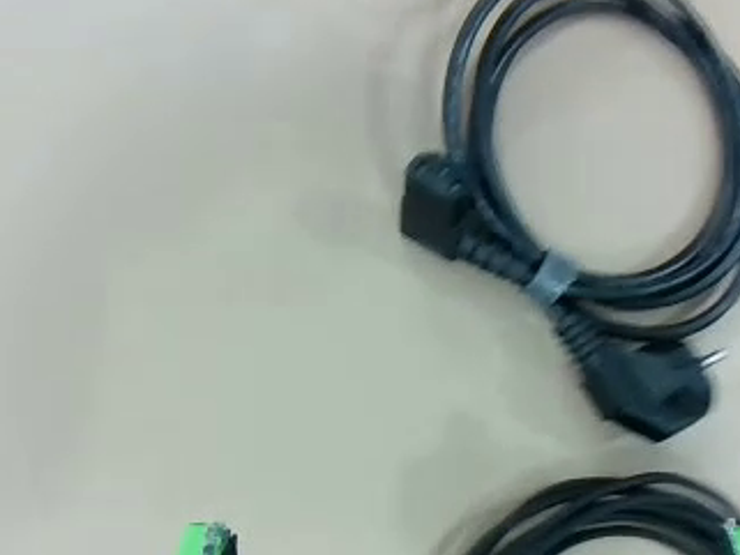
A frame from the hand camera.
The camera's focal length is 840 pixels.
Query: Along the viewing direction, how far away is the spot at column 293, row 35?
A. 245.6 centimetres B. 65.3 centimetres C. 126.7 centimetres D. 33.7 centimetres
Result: D
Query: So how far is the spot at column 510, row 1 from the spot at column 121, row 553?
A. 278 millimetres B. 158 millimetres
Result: A
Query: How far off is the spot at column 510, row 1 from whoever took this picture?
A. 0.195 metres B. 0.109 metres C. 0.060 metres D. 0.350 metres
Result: D
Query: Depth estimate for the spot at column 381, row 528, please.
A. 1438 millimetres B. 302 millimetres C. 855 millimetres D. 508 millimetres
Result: B
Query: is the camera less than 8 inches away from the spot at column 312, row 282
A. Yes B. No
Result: B
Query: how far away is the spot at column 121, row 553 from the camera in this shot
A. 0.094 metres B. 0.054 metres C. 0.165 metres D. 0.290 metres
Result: D
